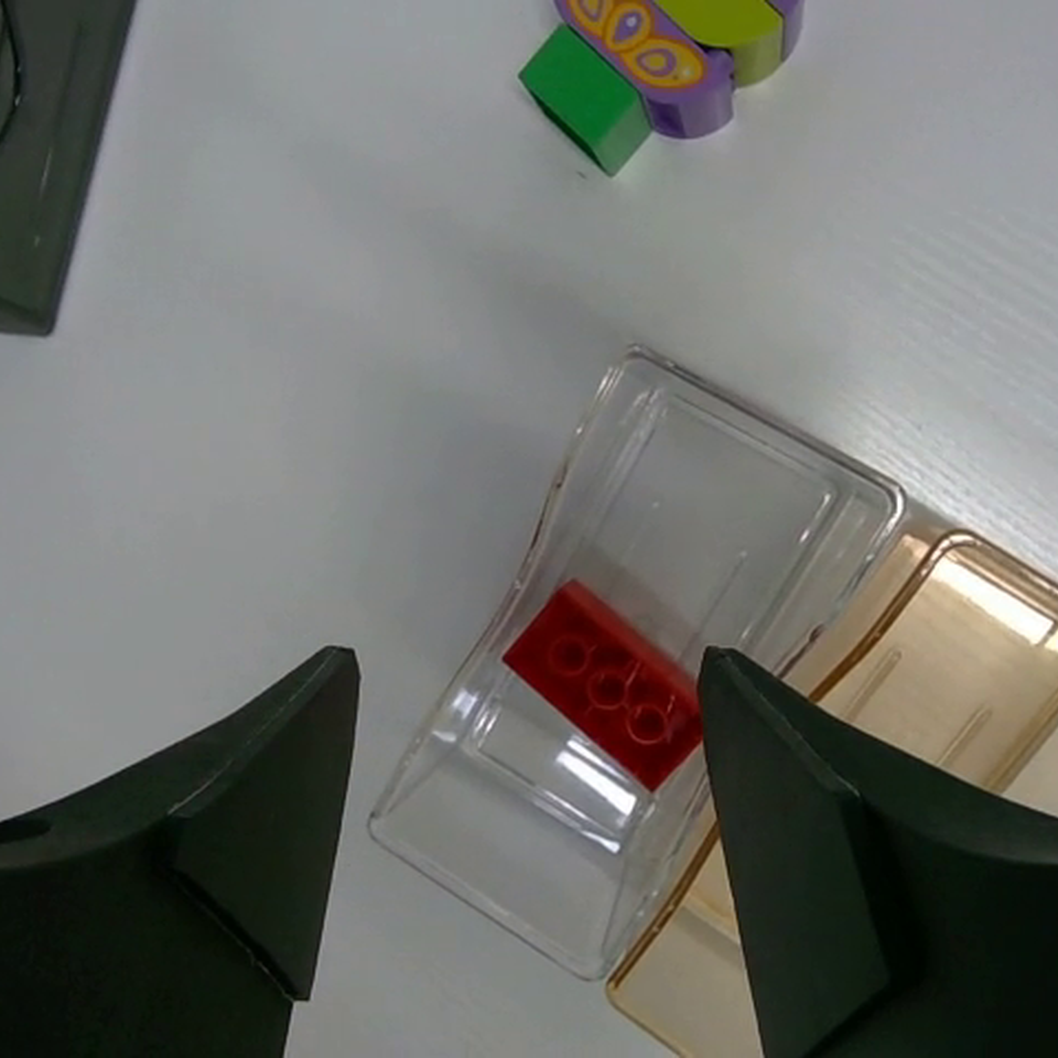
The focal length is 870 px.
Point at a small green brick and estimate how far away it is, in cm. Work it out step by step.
Location: (585, 98)
Edge pixels: (535, 50), (638, 147)
Apparent span = sqrt((638 - 535)^2 + (147 - 50)^2) = 141 px
Real span ≈ 4.1 cm
Distance from the camera = focal length * real span / apparent span = 870 * 4.1 / 141 = 25.3 cm
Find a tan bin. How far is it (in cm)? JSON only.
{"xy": [1034, 706], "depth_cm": 26.2}
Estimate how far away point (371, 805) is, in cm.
32.2
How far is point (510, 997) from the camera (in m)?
0.317
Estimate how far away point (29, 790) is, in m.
0.360
